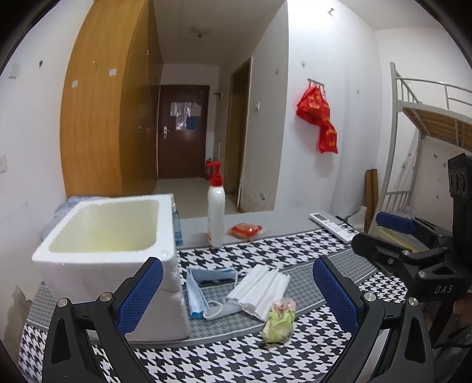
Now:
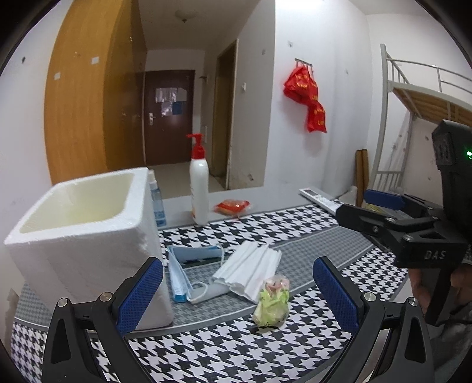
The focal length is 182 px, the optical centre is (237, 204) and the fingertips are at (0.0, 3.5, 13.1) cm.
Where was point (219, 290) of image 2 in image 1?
[232, 309]
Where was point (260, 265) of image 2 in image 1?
[270, 288]
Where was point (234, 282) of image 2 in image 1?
[247, 302]
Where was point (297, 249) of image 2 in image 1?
[305, 273]
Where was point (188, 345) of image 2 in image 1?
[202, 356]
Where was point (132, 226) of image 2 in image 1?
[167, 259]
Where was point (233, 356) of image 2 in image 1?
[242, 367]
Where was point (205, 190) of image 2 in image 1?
[221, 215]
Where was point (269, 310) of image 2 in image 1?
[276, 329]
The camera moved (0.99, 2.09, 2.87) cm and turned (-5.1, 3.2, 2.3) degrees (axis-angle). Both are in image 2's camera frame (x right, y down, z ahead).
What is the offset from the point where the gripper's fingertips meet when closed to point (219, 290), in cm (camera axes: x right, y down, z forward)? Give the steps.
In image 1: (232, 309)
Lens distortion: too large to triangulate
Depth ≈ 24.3 cm
Right of the camera ≈ -2.6 cm
Down from the camera ≈ 12.4 cm
From the fingertips = (right, down, depth) - fingertips = (-2.6, 12.4, 24.3) - (0.0, 3.5, 13.1) = (-2.6, 8.9, 11.2) cm
Would the fingertips close on that exact spot? no
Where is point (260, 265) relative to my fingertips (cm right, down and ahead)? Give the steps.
In image 1: (270, 288)
Lens distortion: small
Corrected for the turn = (270, 288) rotated by (5.1, -3.2, -2.3) degrees = (261, 267)
Shift in y = 267 - 265 = 2 px, too small to triangulate
Depth ≈ 28.3 cm
Right of the camera ≈ 3.7 cm
Down from the camera ≈ 9.9 cm
From the fingertips = (right, down, depth) - fingertips = (3.7, 9.9, 28.3) - (0.0, 3.5, 13.1) = (3.7, 6.4, 15.2) cm
Would the fingertips close on that exact spot? no
